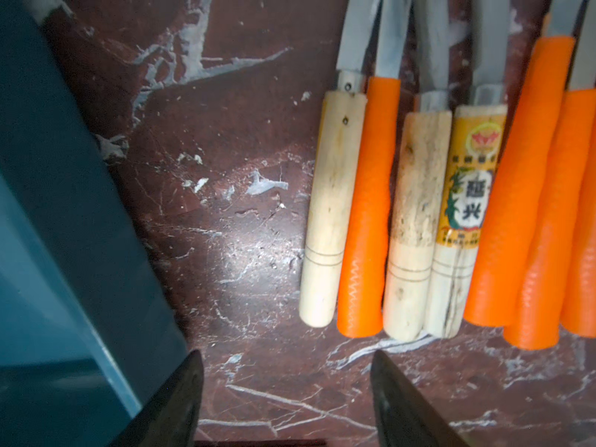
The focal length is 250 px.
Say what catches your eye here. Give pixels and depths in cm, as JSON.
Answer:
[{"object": "box wall", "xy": [51, 175], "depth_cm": 9.4}]

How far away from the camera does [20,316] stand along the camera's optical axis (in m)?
0.186

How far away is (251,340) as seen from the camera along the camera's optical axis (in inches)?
7.83

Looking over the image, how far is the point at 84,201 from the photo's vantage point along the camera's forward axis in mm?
110

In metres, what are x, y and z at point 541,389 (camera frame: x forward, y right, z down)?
(0.216, 0.198, 0.126)

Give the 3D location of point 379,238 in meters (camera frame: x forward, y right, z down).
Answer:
(0.148, 0.047, 0.008)

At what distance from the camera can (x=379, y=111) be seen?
0.125m

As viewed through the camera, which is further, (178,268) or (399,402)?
(178,268)

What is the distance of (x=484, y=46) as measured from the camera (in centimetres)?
11.6

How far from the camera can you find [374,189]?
0.137 m

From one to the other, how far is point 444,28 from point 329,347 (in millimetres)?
198

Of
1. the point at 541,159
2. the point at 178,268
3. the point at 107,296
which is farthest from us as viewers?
the point at 178,268

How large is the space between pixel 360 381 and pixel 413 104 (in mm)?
199

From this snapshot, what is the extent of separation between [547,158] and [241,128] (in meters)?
0.160

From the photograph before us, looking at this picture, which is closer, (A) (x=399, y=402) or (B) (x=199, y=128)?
(A) (x=399, y=402)

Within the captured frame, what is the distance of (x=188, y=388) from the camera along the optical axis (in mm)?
80

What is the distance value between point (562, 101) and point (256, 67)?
0.150 metres

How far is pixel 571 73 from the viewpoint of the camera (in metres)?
0.124
